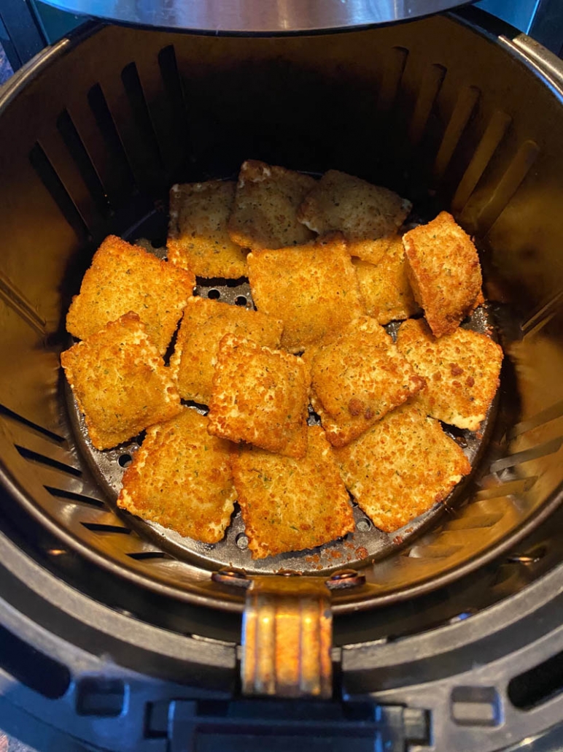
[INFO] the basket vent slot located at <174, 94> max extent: 1.9 inches
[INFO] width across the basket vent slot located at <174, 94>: 0.3 inches
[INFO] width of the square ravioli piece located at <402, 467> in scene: 2.0 inches
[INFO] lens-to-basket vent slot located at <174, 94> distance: 13.4 inches
